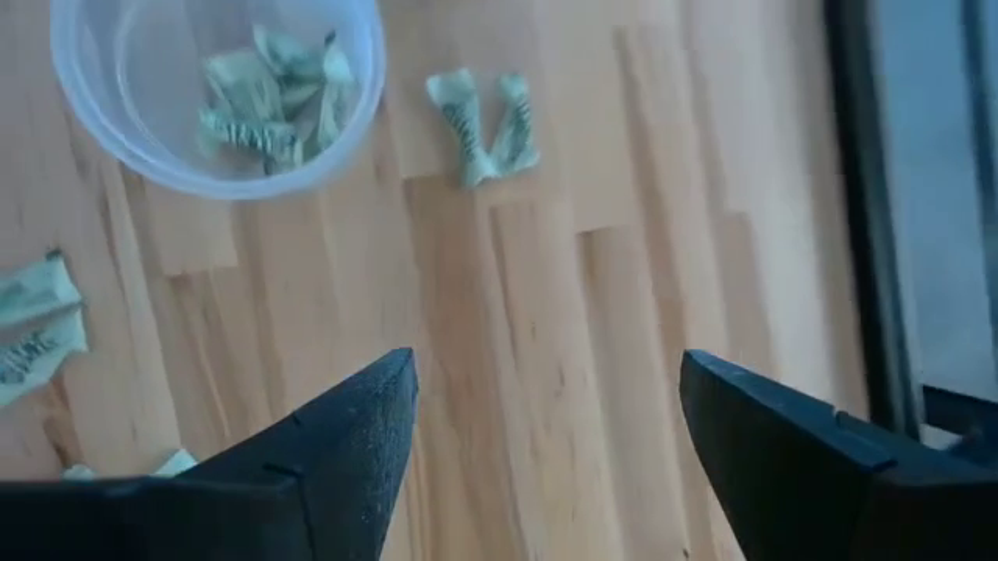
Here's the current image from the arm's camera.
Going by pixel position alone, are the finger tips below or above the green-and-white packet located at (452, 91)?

below

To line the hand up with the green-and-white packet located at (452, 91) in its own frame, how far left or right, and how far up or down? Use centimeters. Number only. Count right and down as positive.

[-4.1, -5.7]

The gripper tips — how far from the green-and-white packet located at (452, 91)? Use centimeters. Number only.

20.3

